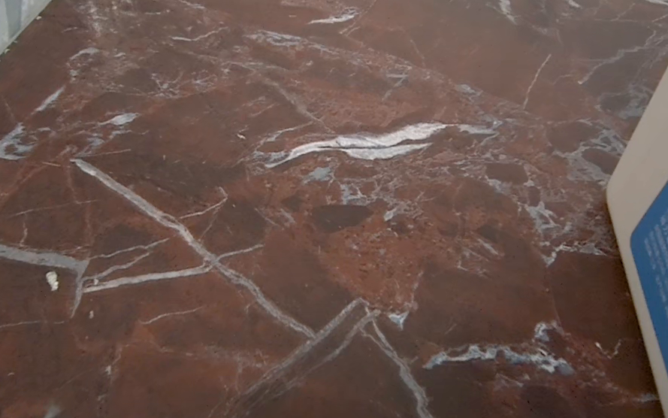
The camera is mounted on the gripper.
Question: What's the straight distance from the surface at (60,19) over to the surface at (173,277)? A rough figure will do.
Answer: 8 inches

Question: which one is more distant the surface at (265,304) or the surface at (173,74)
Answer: The surface at (173,74)

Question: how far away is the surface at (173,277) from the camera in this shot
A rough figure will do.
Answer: 8 inches

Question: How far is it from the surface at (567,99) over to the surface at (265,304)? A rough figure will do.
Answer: 8 inches

